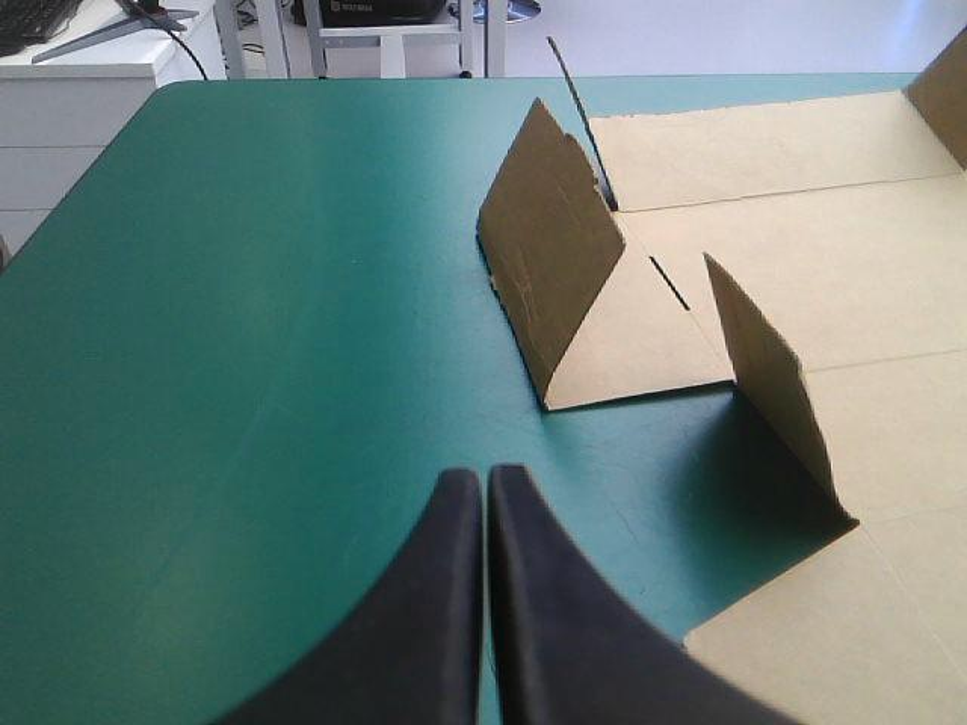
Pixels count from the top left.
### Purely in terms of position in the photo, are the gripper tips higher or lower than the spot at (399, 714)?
Higher.

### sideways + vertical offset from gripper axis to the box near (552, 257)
Right by 1.6 in and down by 1.5 in.

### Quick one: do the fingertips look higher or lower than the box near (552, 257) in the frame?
Lower.

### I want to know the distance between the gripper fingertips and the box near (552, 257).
11.6 in.

